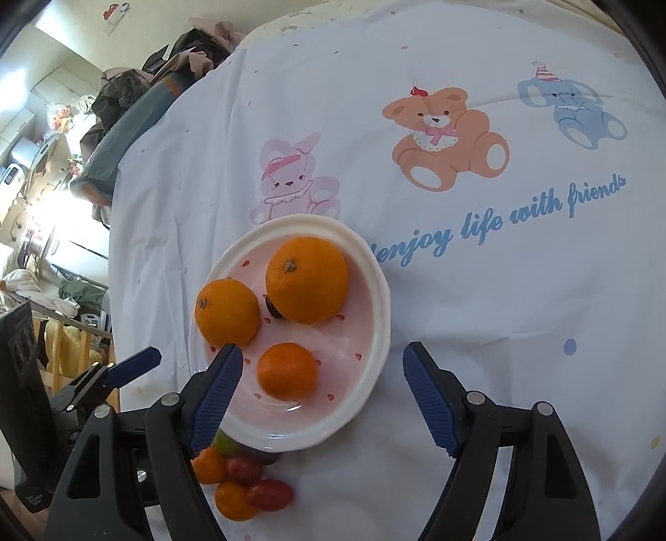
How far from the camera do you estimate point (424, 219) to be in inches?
7.26

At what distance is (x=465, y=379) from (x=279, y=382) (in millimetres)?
119

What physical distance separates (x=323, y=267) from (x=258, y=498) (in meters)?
0.19

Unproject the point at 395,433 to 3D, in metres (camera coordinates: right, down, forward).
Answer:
(0.041, 0.103, 0.140)

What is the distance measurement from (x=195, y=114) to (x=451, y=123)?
0.53 metres

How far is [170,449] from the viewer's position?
4.7 cm

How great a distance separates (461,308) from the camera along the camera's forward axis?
15.1cm

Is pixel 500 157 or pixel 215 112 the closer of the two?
pixel 500 157

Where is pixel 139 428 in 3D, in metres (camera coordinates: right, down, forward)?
(-0.064, 0.052, 0.057)

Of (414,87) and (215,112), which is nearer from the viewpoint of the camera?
(414,87)

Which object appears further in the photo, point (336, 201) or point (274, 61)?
point (274, 61)

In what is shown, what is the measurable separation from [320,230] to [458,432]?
180mm

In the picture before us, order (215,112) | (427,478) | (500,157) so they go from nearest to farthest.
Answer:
(427,478)
(500,157)
(215,112)

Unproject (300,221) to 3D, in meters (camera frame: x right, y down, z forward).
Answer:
(-0.028, -0.043, 0.226)

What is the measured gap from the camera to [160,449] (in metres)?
0.05

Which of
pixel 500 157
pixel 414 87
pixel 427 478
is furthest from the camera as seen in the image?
pixel 414 87

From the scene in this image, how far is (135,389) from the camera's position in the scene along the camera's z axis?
24.3 centimetres

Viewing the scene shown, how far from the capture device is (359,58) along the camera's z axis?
0.978 ft

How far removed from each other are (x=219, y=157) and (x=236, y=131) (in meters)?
0.05

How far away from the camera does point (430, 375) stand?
8.7 centimetres

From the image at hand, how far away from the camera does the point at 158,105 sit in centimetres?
47.7

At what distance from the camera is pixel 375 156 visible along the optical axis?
0.23m

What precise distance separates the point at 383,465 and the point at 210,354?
18.6 centimetres
